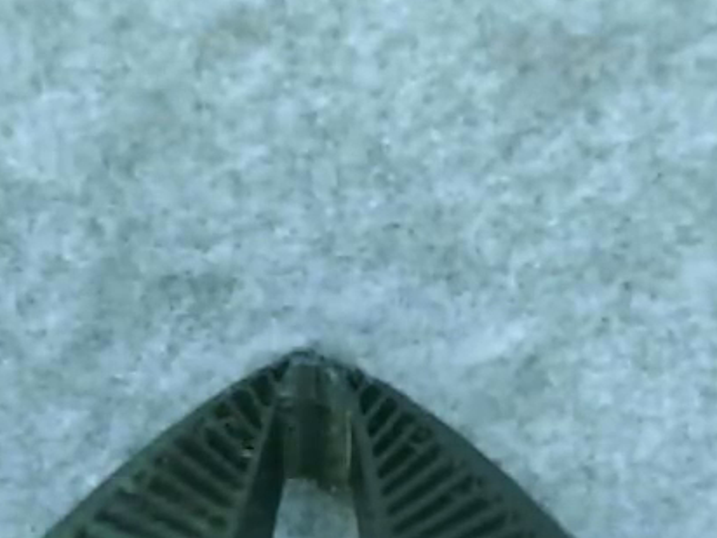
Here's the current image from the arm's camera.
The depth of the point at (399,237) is 11.4 centimeters.
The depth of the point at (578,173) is 11.0 centimeters.
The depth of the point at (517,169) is 11.0 centimeters.
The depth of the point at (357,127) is 11.1 centimeters.
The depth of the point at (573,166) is 11.0 centimeters.
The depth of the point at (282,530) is 12.2 centimeters.
